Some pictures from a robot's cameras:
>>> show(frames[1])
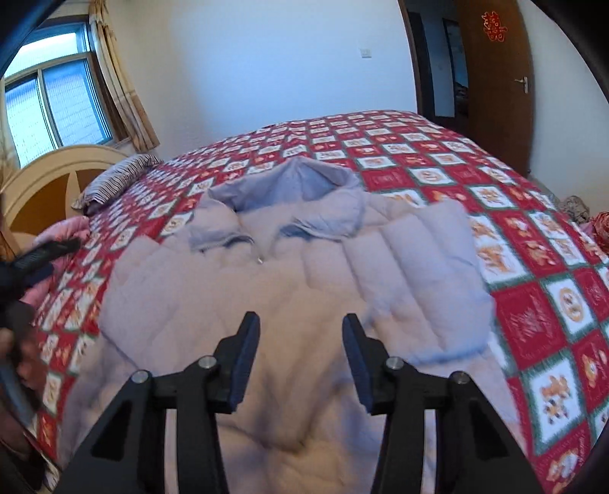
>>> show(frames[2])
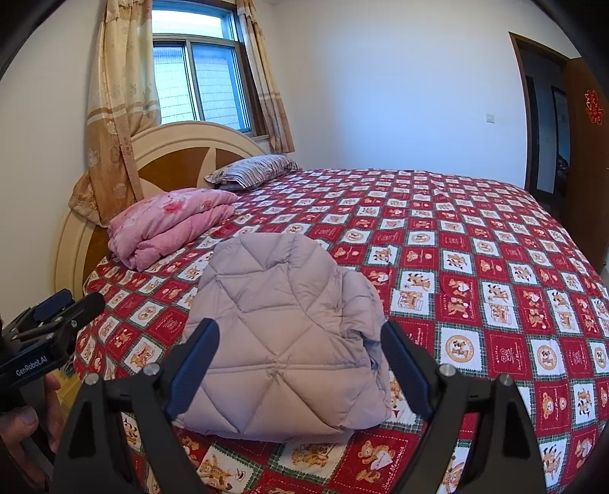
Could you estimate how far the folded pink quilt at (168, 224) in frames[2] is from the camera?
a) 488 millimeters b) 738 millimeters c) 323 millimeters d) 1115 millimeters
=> b
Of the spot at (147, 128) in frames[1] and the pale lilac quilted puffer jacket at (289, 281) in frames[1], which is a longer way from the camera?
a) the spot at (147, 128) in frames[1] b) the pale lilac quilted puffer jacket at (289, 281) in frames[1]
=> a
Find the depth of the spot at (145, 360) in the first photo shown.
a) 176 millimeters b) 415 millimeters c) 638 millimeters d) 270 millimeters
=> a
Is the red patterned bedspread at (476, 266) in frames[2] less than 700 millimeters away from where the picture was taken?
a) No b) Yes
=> b
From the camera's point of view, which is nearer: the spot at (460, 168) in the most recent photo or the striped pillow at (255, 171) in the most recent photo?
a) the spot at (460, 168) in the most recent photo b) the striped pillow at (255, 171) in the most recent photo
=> b
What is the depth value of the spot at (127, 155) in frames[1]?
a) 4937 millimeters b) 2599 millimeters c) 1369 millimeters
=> c
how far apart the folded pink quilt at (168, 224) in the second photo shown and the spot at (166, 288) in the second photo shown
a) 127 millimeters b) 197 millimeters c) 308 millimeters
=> c
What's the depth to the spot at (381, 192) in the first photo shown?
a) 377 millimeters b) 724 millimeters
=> a
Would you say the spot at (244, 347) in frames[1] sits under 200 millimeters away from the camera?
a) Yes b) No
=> a
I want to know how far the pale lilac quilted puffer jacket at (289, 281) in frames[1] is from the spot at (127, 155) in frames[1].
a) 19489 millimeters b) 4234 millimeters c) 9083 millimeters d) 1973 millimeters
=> d
